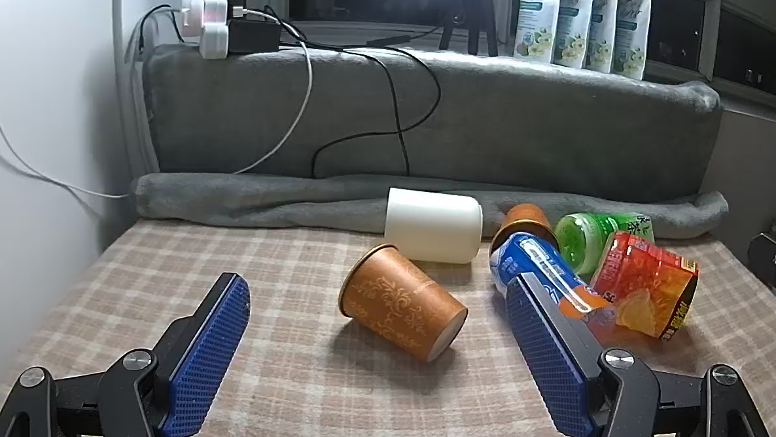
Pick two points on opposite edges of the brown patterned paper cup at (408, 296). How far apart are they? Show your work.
True size ~ 5.9 cm
Edges: (377, 333), (427, 275)
Apparent size = sqrt((427 - 377)**2 + (333 - 275)**2) = 77 px
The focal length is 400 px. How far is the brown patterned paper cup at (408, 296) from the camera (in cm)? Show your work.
Depth = focal length * true size / apparent size = 400 * 5.9 / 77 = 30.6 cm
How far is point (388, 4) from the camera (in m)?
1.19
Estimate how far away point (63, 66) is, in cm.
34.8
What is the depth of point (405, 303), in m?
0.28
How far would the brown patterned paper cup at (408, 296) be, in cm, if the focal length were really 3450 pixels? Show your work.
Depth = focal length * true size / apparent size = 3450 * 5.9 / 77 = 264.4 cm
